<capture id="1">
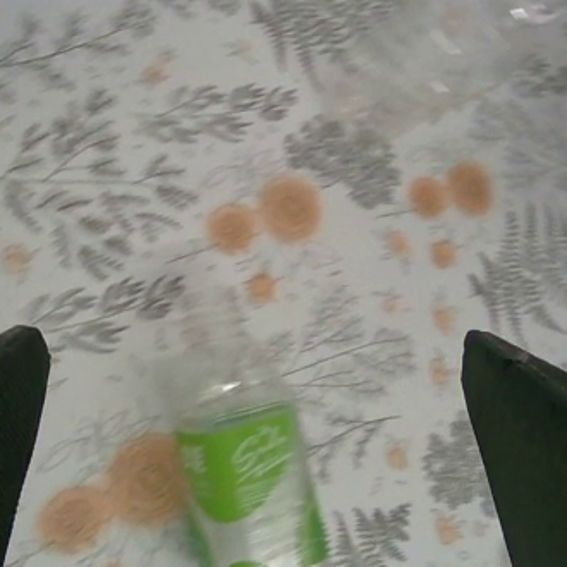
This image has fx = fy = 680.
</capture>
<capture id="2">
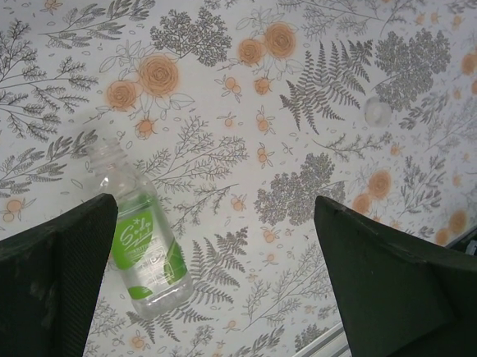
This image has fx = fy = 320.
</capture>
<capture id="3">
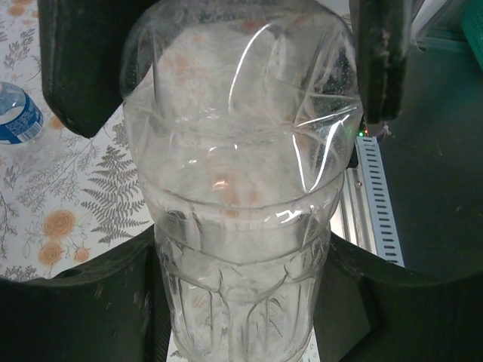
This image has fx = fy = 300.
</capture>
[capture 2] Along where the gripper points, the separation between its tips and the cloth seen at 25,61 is 0.163 meters.
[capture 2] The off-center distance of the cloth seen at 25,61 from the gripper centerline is 0.166 meters to the left.
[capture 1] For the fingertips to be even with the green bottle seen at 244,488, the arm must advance 0.034 meters.
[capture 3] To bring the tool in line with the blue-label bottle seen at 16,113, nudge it left.
